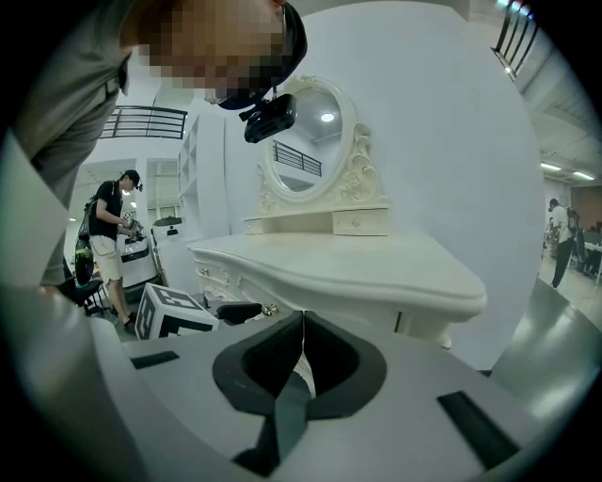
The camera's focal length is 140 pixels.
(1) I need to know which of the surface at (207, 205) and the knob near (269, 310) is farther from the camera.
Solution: the surface at (207, 205)
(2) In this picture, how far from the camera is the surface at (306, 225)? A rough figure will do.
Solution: 59 cm
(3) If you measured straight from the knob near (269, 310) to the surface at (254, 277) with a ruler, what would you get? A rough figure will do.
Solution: 8 cm
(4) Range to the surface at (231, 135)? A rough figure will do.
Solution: 98 cm
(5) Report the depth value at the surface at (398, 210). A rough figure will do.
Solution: 44 cm
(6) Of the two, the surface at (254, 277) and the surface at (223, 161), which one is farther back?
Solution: the surface at (223, 161)
